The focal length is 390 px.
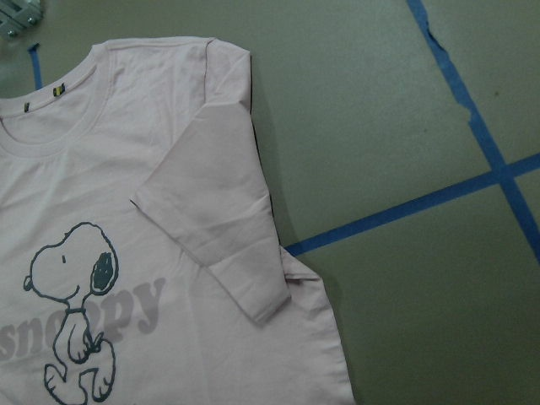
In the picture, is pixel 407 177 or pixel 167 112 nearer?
pixel 407 177

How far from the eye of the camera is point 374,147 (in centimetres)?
30.7

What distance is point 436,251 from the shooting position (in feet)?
0.91

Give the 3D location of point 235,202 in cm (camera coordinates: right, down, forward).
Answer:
(-3.0, 0.1, 33.2)

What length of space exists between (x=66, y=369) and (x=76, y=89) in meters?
0.29

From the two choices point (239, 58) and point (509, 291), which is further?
point (239, 58)

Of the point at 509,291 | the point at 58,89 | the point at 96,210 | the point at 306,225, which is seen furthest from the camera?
the point at 58,89

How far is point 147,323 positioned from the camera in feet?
1.13

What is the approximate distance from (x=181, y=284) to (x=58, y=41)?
1.102ft

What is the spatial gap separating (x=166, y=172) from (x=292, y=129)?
0.12 meters

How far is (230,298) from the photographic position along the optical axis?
0.32 metres

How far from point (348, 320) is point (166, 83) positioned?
282 mm

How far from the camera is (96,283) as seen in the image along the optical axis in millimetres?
372

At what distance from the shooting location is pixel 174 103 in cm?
38.2

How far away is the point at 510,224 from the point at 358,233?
10.3cm

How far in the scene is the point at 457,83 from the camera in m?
0.29

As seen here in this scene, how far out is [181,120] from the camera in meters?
0.38

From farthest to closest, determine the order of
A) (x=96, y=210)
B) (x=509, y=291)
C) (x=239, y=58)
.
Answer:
(x=96, y=210) > (x=239, y=58) > (x=509, y=291)

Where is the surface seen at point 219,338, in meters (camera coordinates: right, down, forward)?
(-0.042, 0.112, 0.319)

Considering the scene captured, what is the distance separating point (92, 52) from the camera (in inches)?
17.16

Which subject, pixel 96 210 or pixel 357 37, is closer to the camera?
pixel 357 37

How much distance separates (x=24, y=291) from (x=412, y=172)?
394 mm

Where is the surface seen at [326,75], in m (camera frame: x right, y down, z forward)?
(0.048, -0.108, 0.334)
